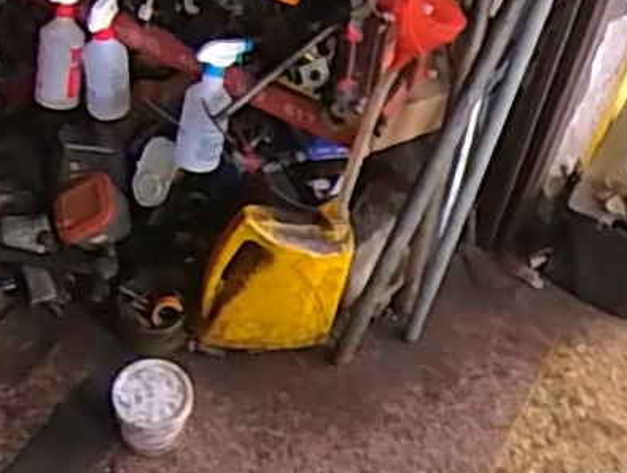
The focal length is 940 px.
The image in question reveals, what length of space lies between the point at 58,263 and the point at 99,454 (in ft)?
1.189

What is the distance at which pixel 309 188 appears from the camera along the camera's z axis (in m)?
1.600

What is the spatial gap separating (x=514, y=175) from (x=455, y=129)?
33.6 cm

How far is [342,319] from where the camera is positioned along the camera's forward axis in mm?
1653

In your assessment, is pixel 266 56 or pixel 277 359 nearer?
pixel 266 56

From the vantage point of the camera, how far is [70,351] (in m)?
1.612

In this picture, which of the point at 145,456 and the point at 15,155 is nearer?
the point at 145,456

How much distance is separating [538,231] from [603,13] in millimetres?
458

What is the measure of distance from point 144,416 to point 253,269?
0.278 meters

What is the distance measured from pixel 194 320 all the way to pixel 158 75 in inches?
18.28

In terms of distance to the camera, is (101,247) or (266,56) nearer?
(266,56)

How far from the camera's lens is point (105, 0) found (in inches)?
58.85

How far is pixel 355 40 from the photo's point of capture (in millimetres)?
1231

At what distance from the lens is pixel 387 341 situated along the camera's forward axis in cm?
166.7

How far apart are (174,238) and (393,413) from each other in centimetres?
51.1

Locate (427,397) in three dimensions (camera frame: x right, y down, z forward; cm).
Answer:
(19.4, 27.4, 161.5)

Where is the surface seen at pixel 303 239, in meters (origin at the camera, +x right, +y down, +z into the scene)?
(-0.016, 0.005, 1.437)

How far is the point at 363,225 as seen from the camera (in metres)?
1.642

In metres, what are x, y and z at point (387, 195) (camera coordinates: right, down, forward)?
(0.128, -0.072, 1.634)

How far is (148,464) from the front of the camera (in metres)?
1.495

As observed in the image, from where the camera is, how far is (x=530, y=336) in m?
1.721
